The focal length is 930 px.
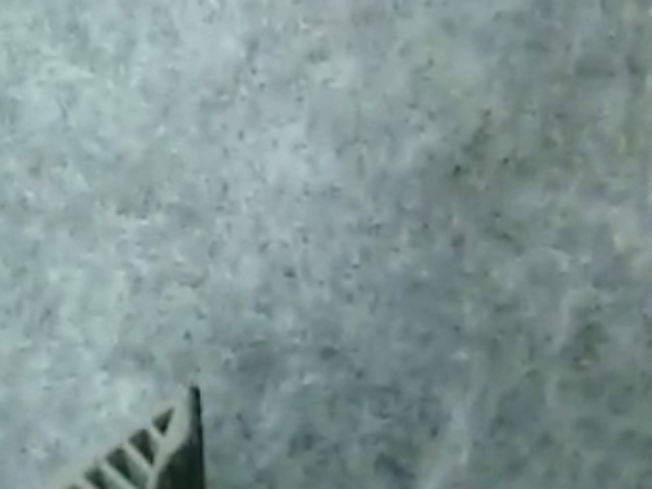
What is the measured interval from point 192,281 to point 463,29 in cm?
6.5

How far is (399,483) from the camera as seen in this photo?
6.15 inches

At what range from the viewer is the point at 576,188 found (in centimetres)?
16.6

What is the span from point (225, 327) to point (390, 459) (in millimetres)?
36

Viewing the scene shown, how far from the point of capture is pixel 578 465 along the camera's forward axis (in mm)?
159

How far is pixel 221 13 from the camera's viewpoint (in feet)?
0.54

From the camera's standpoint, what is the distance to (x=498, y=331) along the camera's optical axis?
0.528 ft

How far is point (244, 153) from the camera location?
0.526 ft

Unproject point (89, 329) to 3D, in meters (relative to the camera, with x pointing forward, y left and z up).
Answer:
(0.156, 0.040, -0.014)

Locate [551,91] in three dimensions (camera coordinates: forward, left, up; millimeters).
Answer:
(168, -40, 27)

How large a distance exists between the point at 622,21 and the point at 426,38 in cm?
3.6

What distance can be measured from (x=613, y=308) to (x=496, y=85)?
1.74 inches

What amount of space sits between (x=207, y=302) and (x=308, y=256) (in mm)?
19

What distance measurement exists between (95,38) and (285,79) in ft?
0.11

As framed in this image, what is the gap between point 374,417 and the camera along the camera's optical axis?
15.7 centimetres

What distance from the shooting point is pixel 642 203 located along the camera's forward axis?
0.17 meters

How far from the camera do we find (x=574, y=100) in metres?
0.17

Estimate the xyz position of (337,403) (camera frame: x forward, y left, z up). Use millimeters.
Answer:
(157, -2, -27)
